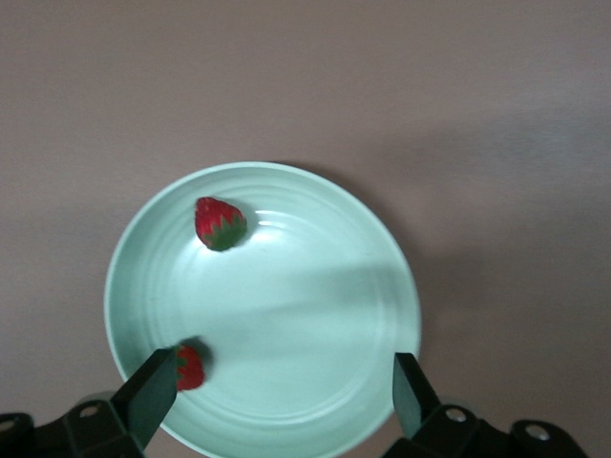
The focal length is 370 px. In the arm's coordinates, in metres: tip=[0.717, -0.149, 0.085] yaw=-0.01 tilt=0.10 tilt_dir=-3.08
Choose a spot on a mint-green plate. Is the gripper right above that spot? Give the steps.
Mint-green plate: pixel (304, 312)
Going straight down, the gripper lands at: (305, 315)
Gap right in the image: about -0.002 m
Gap up in the image: about 0.002 m
Image right, in the arm's axes = (cos(yaw), sin(yaw)) = (cos(-0.01), sin(-0.01)) = (1.000, -0.010)
Image up, in the arm's axes = (-sin(yaw), cos(yaw)) = (0.010, 1.000)
Move = gap right * image right + gap up * image up = -0.002 * (1.000, -0.010) + 0.002 * (0.010, 1.000) = (-0.002, 0.002) m
Target = tip + move = (0.717, -0.149) + (-0.002, 0.002) = (0.715, -0.147) m
Distance to move = sqrt((-0.002)^2 + 0.002^2) = 0.003 m
Lined up (within 0.02 m)? 0.003 < 0.02, so yes
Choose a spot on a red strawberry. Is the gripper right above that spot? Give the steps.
Red strawberry: pixel (220, 221)
Going straight down, the gripper lands at: (305, 315)
Gap right in the image: about -0.047 m
Gap up in the image: about 0.065 m
Image right, in the arm's axes = (cos(yaw), sin(yaw)) = (cos(-0.01), sin(-0.01)) = (1.000, -0.010)
Image up, in the arm's axes = (-sin(yaw), cos(yaw)) = (0.010, 1.000)
Move = gap right * image right + gap up * image up = -0.047 * (1.000, -0.010) + 0.065 * (0.010, 1.000) = (-0.046, 0.065) m
Target = tip + move = (0.717, -0.149) + (-0.046, 0.065) = (0.671, -0.084) m
Distance to move = sqrt((-0.046)^2 + 0.065^2) = 0.080 m
Lined up (within 0.02 m)? 0.080 >= 0.02, so no
